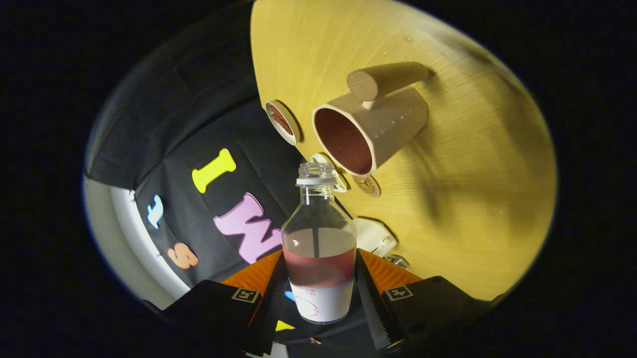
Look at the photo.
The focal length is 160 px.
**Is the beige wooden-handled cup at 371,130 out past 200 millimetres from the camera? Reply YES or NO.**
NO

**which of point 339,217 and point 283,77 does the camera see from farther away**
Point 283,77

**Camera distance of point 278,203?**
About 760 millimetres

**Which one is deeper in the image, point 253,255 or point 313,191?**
Point 253,255

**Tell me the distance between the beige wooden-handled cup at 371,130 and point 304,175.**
About 64 millimetres

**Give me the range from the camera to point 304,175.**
About 117 millimetres

